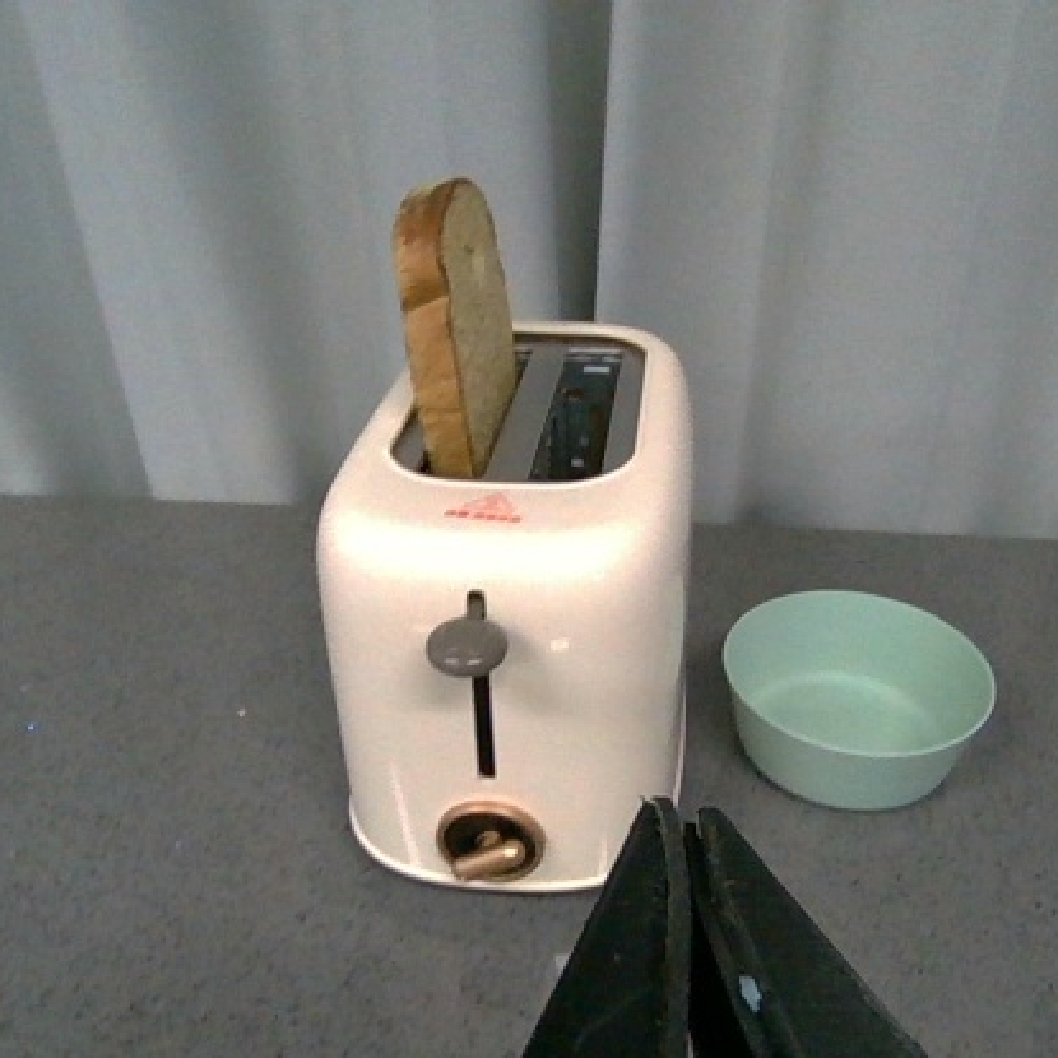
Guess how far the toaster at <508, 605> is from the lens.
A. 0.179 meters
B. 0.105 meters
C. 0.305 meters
C.
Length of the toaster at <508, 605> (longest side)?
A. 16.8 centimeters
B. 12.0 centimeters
A.
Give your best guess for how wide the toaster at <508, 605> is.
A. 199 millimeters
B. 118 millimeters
B.
